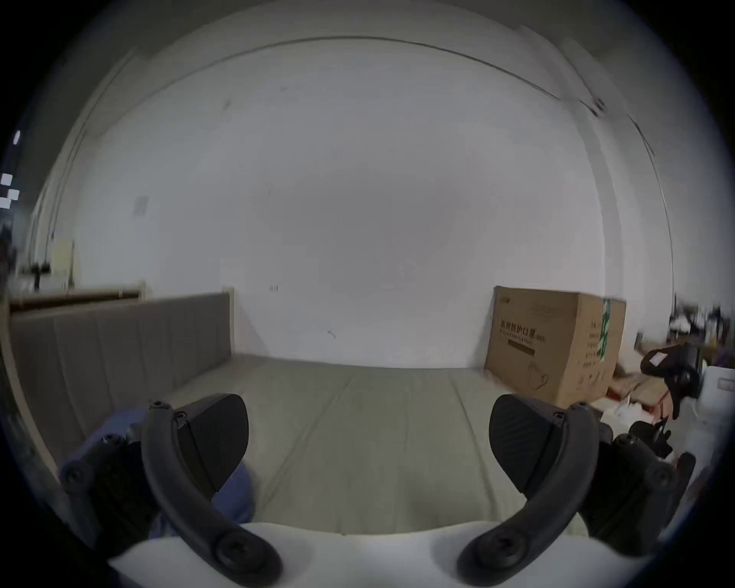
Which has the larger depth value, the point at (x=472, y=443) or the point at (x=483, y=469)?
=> The point at (x=472, y=443).
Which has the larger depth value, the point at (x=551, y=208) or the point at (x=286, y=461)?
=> The point at (x=551, y=208).
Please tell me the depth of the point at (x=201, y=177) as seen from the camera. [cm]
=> 101.4 centimetres.
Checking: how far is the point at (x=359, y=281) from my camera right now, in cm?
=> 112.4 centimetres.
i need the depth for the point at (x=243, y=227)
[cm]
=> 106.8 centimetres.
